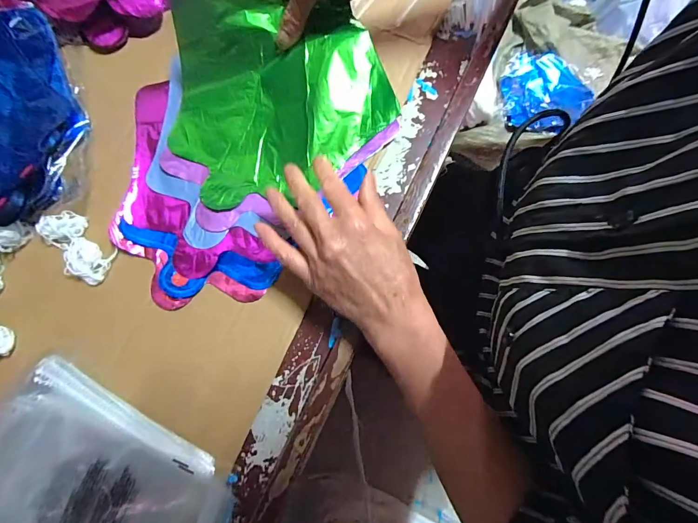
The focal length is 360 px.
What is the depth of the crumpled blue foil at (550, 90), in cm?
93.5
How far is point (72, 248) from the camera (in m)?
0.348
